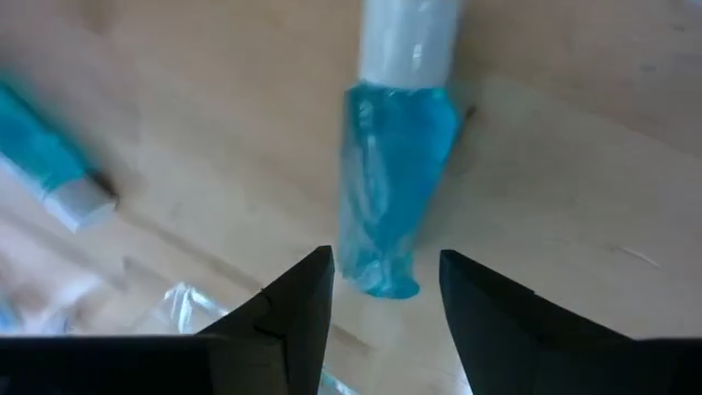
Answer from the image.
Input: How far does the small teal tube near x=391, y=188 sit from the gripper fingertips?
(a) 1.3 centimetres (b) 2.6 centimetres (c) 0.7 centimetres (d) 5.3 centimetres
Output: (b) 2.6 centimetres
